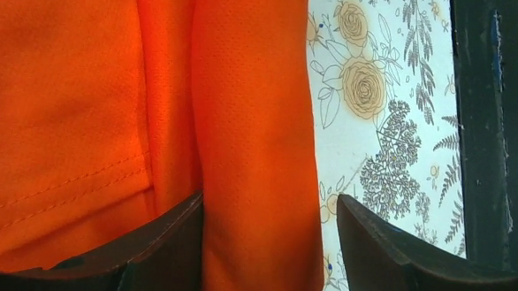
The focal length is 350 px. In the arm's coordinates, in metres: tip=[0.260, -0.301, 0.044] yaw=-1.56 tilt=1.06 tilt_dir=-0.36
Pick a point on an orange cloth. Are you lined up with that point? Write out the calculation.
Orange cloth: at (107, 145)
Going straight down, the gripper lands at: (272, 201)
Error right in the picture ≈ -0.064 m
Error up in the picture ≈ 0.021 m
Picture right, in the arm's axes = (cos(yaw), sin(yaw)) = (cos(-1.56), sin(-1.56)) = (0.011, -1.000)
Picture up, in the arm's axes = (-sin(yaw), cos(yaw)) = (1.000, 0.011)
Move = error right × picture right + error up × picture up = -0.064 × (0.011, -1.000) + 0.021 × (1.000, 0.011) = (0.020, 0.064) m
New position = tip + move = (0.260, -0.301) + (0.020, 0.064) = (0.280, -0.237) m
Length of the move = √(0.020² + 0.064²) = 0.067 m
Lined up (within 0.02 m)? 0.067 ≥ 0.02, so no
